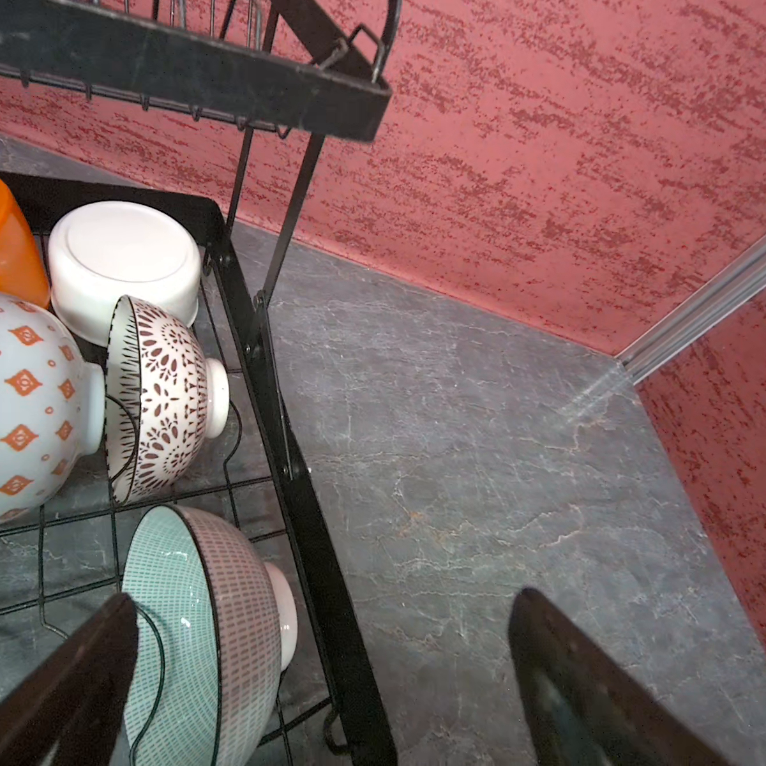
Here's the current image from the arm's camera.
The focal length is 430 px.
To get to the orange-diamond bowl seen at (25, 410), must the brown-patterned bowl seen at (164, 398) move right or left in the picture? left
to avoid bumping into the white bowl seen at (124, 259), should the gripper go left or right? right
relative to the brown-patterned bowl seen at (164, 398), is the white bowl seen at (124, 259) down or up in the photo up
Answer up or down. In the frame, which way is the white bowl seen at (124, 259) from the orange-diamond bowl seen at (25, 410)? up
